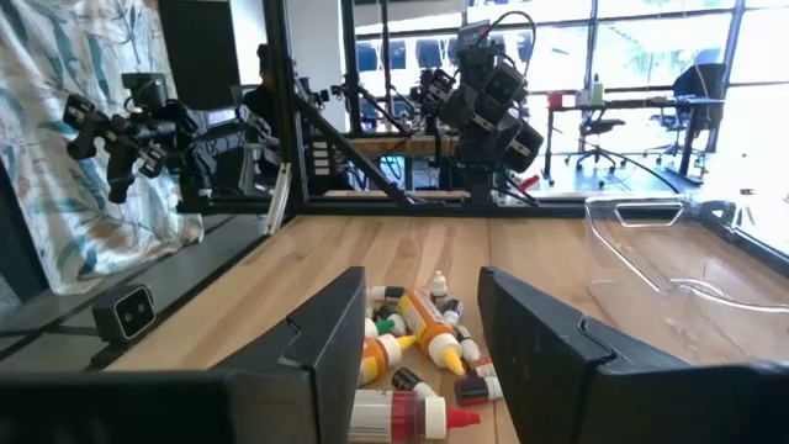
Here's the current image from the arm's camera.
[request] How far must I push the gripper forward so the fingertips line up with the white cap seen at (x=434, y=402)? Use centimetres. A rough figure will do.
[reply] Roughly 13 cm.
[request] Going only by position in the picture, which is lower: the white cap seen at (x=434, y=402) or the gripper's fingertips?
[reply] The white cap seen at (x=434, y=402) is lower in the picture.
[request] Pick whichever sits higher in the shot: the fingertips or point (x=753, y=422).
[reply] In the shot, the fingertips appear higher than point (x=753, y=422).
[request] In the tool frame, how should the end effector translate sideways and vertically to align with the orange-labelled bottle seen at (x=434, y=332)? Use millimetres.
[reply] Move the gripper 26 mm to the right and 167 mm down.
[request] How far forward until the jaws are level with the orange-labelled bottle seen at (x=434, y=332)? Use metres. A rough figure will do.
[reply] Close to 0.21 m.
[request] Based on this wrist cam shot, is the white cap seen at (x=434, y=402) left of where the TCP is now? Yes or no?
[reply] No
